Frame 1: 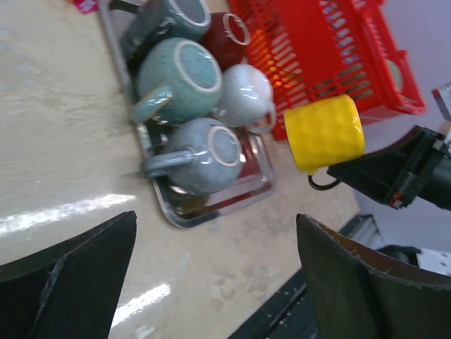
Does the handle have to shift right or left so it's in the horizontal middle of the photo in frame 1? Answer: right
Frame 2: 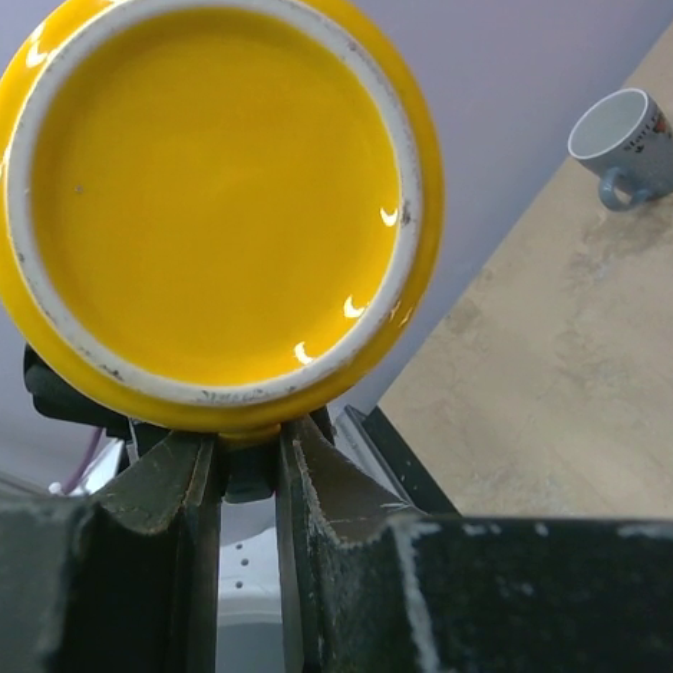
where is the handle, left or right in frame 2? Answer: right
